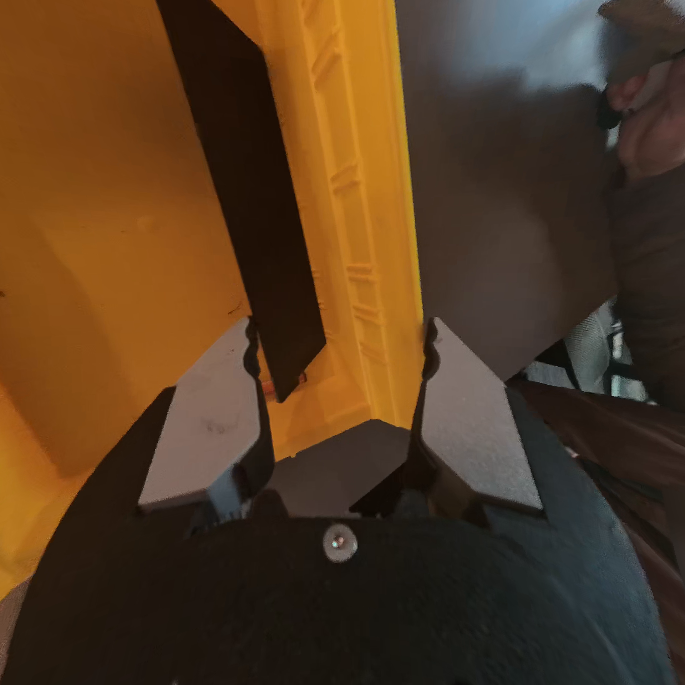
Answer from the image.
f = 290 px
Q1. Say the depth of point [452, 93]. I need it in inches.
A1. approximately 9 inches

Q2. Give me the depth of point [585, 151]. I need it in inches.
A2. approximately 12 inches

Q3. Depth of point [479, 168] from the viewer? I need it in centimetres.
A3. approximately 25 centimetres

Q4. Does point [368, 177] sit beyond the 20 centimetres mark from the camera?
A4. nope

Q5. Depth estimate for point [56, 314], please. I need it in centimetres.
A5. approximately 15 centimetres

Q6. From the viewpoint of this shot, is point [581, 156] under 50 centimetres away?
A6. yep

